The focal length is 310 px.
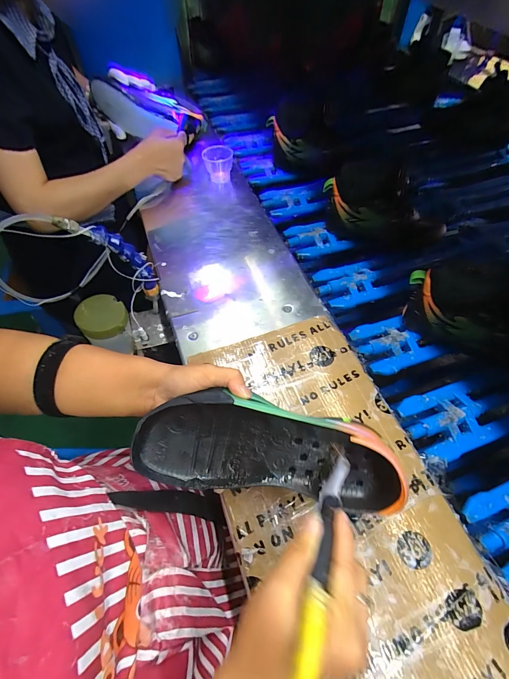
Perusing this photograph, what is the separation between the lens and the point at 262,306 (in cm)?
49.9

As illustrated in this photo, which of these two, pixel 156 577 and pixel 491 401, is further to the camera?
pixel 491 401

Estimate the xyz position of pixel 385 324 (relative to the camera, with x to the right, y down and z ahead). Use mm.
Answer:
(223, -20, 521)

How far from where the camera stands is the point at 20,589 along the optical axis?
14.9 cm

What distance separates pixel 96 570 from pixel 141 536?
100 mm

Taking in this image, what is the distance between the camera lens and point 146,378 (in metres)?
0.302

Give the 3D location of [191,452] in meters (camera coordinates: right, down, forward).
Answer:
(-0.062, 0.114, 0.293)

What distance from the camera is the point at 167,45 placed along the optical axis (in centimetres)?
86.1

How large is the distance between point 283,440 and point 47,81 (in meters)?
0.721

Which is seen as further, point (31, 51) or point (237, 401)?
point (31, 51)

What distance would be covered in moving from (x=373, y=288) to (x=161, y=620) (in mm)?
561

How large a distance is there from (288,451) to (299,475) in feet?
0.082

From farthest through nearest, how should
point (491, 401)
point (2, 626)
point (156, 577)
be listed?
point (491, 401), point (156, 577), point (2, 626)

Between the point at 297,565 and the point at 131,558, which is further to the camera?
the point at 131,558

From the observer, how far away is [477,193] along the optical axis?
75.6 cm

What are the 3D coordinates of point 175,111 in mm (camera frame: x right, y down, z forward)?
(-170, -487, 725)

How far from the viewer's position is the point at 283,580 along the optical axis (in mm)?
177

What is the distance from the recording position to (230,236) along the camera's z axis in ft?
1.963

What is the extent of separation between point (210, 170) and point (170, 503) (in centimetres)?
64.7

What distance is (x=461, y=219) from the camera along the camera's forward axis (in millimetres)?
695

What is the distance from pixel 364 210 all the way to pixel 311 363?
0.345 m

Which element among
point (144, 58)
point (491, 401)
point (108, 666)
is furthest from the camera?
point (144, 58)

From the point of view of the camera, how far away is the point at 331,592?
0.170 meters
